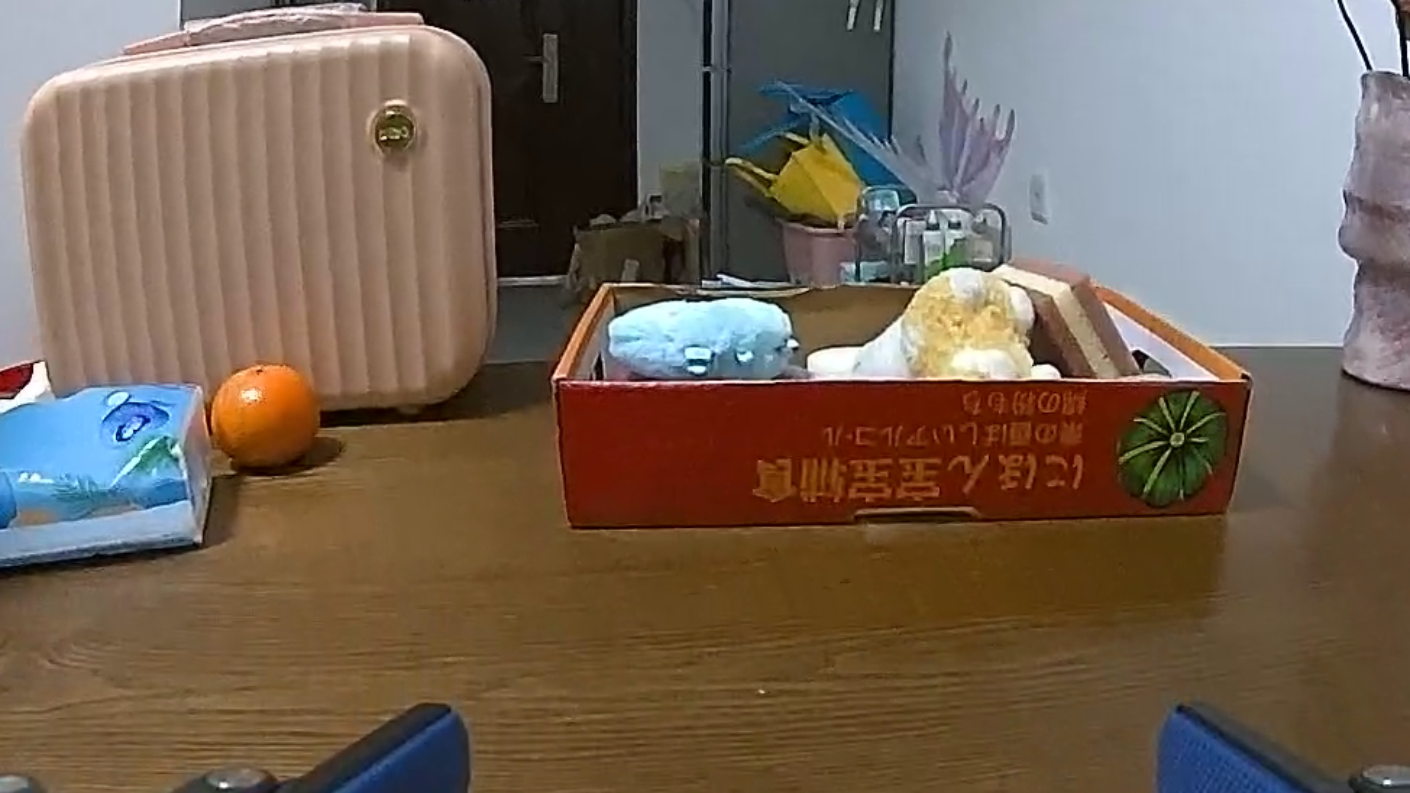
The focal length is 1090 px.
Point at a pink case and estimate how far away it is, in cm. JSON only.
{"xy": [246, 187], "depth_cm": 56.0}
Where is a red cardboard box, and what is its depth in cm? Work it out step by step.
Position in the image: (1140, 442)
Opposite edges: (556, 405), (1247, 405)
Apparent size = 1247 − 556 = 691 px
Actual size ≈ 32.4 cm
Distance = focal length × actual size ÷ apparent size = 1090 × 32.4 ÷ 691 = 51.1 cm
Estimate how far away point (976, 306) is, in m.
0.514
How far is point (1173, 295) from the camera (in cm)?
158.7
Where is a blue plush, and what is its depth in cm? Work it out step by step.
Position in the image: (737, 337)
Opposite edges: (607, 339), (794, 339)
Apparent size = 794 − 607 = 187 px
Actual size ≈ 8.9 cm
Distance = focal length × actual size ÷ apparent size = 1090 × 8.9 ÷ 187 = 51.9 cm
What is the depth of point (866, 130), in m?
2.782
